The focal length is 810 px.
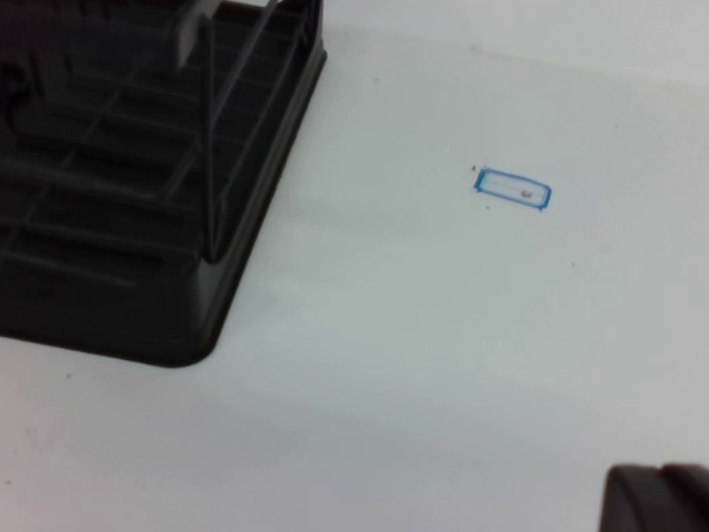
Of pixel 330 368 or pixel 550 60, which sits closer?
pixel 330 368

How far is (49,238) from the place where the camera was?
0.979ft

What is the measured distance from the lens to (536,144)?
420 mm

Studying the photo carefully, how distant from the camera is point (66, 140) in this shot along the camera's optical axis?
1.166 feet

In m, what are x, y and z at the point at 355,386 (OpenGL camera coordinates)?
(0.000, -0.043, -0.289)

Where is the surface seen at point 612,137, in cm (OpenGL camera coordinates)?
(13.5, 6.7, -43.6)

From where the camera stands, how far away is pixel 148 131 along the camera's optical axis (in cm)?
36.9

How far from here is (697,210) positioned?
40.3 centimetres

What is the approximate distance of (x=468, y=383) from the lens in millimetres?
300

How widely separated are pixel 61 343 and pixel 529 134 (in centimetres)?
25.7

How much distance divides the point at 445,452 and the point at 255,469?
0.07m

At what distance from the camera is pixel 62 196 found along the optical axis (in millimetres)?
323

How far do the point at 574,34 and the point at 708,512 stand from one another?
425 mm

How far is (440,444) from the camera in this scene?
0.28m

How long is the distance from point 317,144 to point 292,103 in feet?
0.07

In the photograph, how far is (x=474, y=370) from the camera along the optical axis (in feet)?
1.00

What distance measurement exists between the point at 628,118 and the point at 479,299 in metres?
0.18

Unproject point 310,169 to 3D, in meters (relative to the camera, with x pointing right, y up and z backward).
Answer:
(-0.020, 0.044, -0.372)

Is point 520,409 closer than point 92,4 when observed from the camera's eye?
Yes

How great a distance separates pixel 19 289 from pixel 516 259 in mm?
200

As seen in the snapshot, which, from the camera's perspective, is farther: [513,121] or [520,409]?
[513,121]
